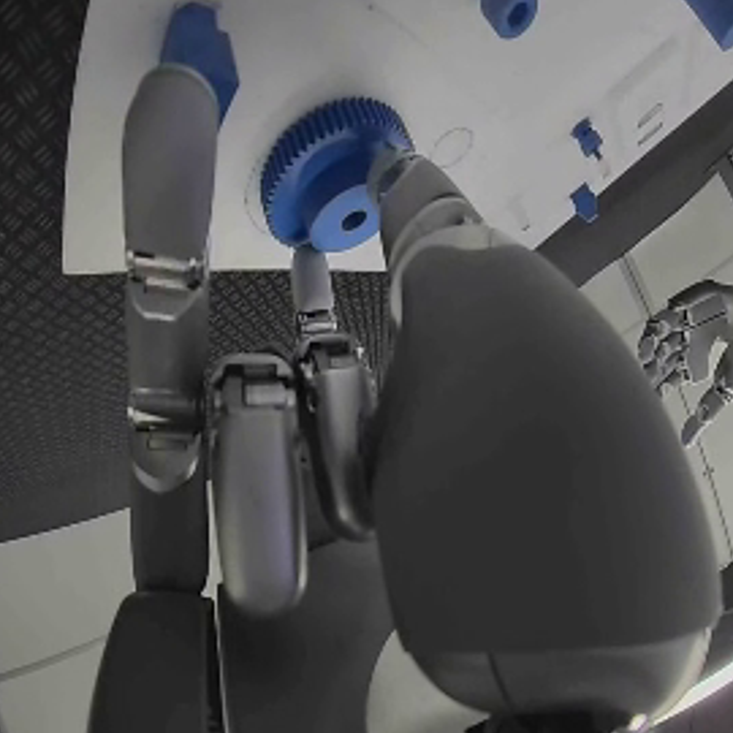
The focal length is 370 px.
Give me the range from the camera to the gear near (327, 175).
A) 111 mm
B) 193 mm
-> A
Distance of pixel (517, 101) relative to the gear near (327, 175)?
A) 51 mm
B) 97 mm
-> B
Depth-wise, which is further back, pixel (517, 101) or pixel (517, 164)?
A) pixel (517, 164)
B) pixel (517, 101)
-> A
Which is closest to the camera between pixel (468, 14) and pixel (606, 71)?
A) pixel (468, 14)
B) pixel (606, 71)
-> A
